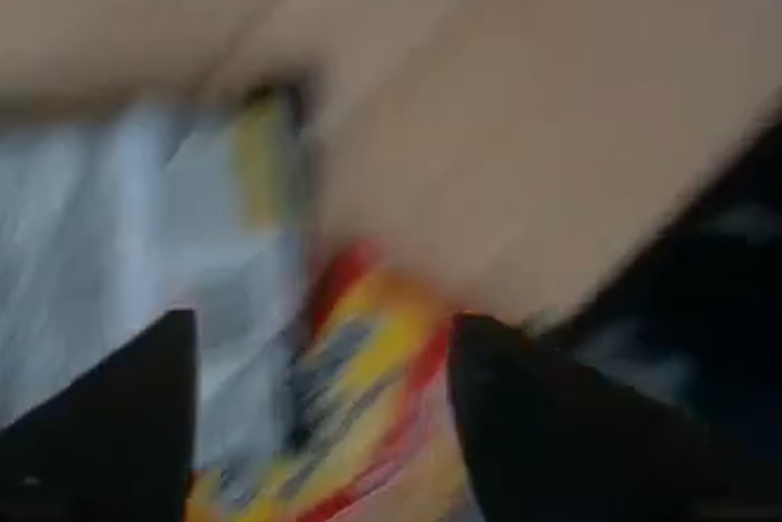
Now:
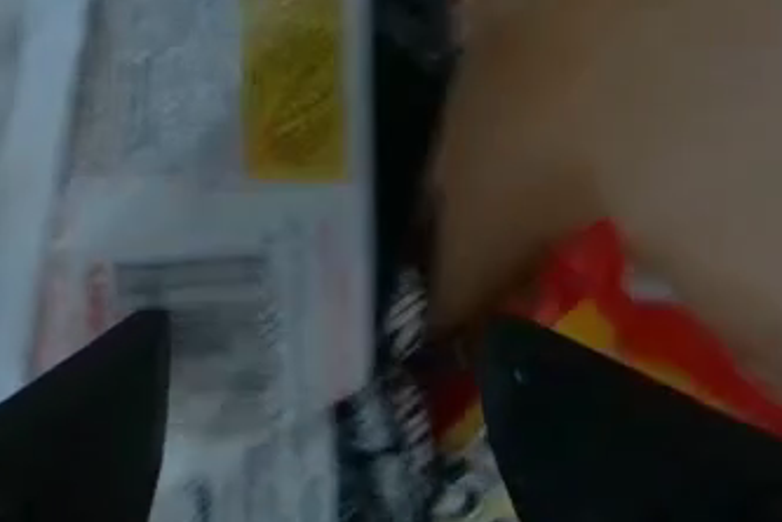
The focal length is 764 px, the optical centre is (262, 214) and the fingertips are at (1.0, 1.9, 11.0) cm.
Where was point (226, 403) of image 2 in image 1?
[225, 344]
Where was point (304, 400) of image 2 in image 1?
[265, 336]
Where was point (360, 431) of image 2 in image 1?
[291, 344]
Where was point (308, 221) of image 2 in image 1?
[265, 254]
